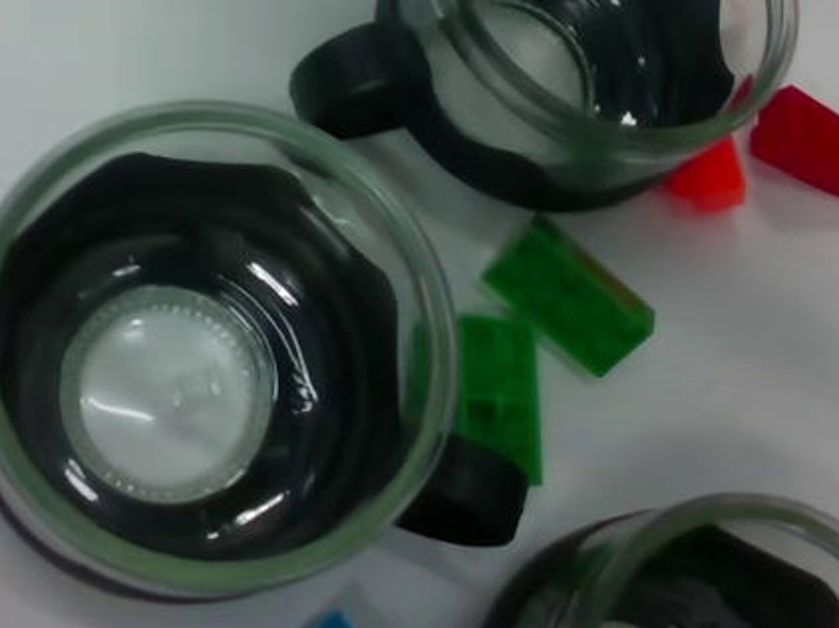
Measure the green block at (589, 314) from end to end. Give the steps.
Actual size ≈ 3.2 cm
Edges: (510, 248), (633, 351)
Size in the image = √((633 - 510)² + (351 - 248)²) = 160 px
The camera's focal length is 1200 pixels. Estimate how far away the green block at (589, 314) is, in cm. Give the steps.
Depth = focal length × actual size / size in the image = 1200 × 3.2 / 160 = 24.0 cm
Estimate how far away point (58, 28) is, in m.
0.243
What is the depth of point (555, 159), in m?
0.223
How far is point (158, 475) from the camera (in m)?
0.216
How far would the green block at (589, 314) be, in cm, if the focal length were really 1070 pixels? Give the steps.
Depth = focal length × actual size / size in the image = 1070 × 3.2 / 160 = 21.4 cm
